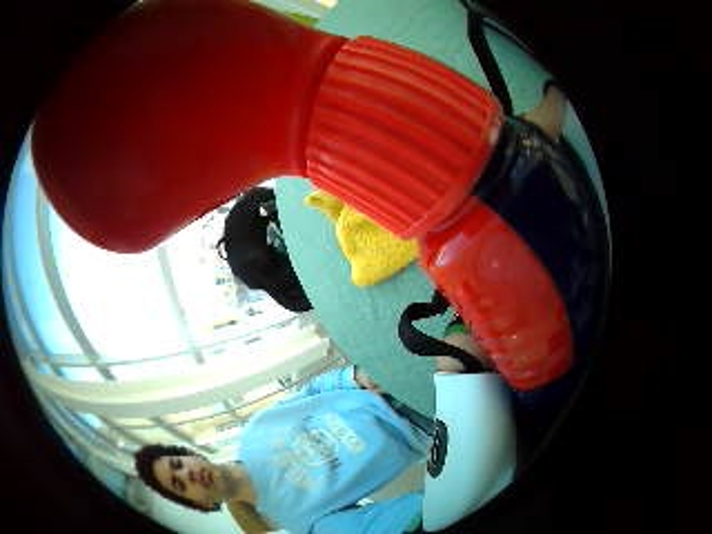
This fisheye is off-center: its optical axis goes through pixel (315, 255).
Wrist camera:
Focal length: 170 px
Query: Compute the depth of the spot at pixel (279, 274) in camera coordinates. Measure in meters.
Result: 0.687 meters.
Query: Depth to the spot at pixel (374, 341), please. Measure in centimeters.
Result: Depth: 26.2 centimeters.
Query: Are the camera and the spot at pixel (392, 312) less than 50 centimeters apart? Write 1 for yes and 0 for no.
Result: 1
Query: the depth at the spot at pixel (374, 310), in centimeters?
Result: About 25.3 centimeters from the camera.
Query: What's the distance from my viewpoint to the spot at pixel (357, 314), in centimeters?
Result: Depth: 28.8 centimeters.
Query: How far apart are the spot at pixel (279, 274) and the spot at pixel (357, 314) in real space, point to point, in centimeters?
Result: I get 45.6 centimeters.
